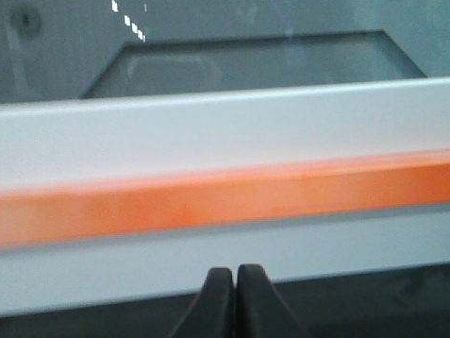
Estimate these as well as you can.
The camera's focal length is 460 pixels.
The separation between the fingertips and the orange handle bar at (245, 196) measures 10 centimeters.
